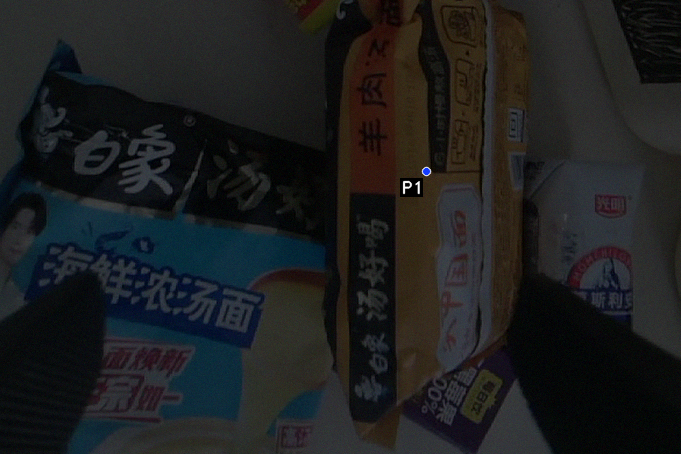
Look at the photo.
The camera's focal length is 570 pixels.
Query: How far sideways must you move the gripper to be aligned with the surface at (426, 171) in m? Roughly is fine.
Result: right: 0.04 m
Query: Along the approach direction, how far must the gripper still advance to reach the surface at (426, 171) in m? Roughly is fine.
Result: 0.07 m
